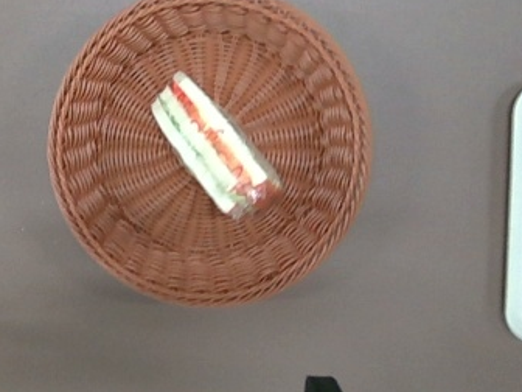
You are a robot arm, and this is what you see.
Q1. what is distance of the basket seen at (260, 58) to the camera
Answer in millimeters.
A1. 572

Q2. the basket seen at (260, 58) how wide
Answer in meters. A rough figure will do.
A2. 0.29

